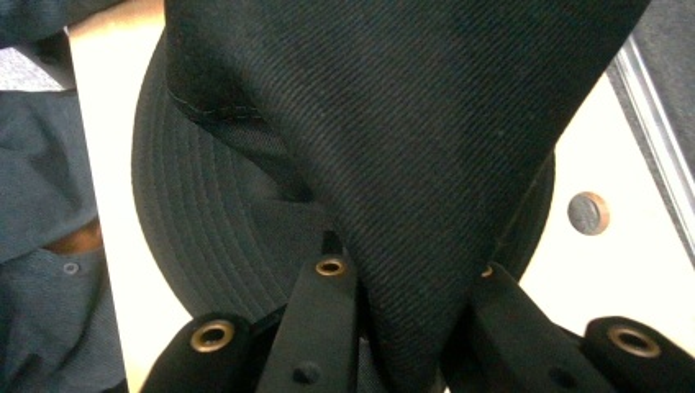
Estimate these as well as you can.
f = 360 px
Where in the image do you see a small round metal disc, and how far from the camera (in cm)?

(589, 213), 38.6 centimeters

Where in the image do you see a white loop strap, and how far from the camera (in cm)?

I can't tell, because I don't see any white loop strap.

